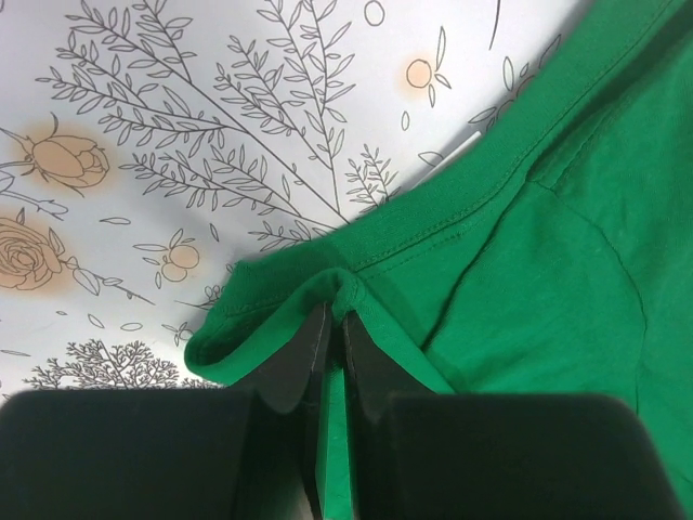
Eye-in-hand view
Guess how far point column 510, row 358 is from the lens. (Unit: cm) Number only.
21.6

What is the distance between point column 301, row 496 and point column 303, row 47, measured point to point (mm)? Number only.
110

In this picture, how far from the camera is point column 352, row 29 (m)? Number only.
0.118

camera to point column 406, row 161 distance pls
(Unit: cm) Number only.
14.5

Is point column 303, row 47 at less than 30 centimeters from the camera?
Yes

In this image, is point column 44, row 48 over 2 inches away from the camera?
Yes

